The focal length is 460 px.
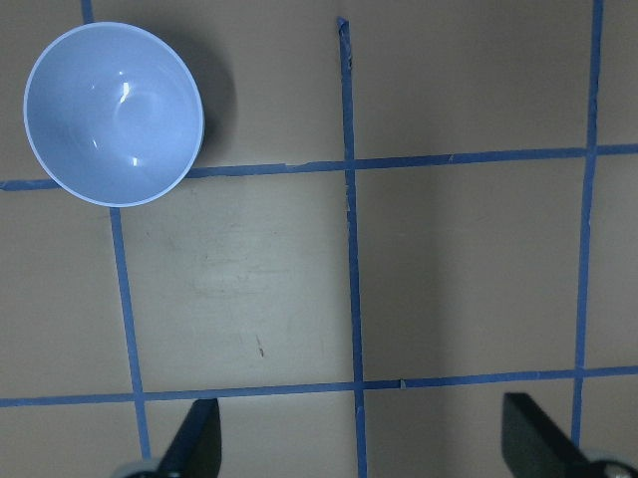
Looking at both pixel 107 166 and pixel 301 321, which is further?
pixel 301 321

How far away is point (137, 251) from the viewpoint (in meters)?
0.478

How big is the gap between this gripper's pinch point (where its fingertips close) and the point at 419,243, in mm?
335

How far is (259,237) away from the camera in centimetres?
47.6

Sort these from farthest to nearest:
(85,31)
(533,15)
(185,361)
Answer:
(185,361) > (533,15) > (85,31)

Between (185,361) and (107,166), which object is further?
(185,361)

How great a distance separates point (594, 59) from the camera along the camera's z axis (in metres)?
0.442

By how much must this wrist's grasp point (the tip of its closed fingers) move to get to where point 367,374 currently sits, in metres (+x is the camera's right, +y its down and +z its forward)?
(0.037, 0.089, 0.344)

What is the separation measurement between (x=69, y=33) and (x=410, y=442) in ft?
1.705

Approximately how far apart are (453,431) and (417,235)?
22.9 cm

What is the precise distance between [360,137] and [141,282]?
271 mm

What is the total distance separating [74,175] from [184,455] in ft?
1.197

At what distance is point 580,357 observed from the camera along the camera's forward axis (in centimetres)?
49.8

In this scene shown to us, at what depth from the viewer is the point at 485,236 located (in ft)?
1.565

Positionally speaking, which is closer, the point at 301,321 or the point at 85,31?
the point at 85,31

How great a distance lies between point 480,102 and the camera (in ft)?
1.485

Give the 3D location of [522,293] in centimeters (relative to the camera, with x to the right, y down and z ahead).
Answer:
(21.2, 5.5, 48.8)

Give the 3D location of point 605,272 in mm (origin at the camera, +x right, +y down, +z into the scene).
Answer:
(295, 33, 480)

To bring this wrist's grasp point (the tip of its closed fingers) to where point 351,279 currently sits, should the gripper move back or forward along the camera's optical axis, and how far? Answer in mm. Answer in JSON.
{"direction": "forward", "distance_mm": 325}

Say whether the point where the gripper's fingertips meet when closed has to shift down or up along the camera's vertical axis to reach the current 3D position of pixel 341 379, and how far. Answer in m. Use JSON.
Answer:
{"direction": "down", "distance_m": 0.095}

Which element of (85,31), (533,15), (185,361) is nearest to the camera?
(85,31)

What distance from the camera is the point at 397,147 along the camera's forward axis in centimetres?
46.1

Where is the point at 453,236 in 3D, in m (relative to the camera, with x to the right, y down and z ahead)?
(0.136, -0.005, 0.477)

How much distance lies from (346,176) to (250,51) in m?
0.151

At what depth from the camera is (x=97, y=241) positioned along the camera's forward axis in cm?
47.6

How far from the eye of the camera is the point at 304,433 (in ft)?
1.696

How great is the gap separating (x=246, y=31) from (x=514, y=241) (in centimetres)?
33.9
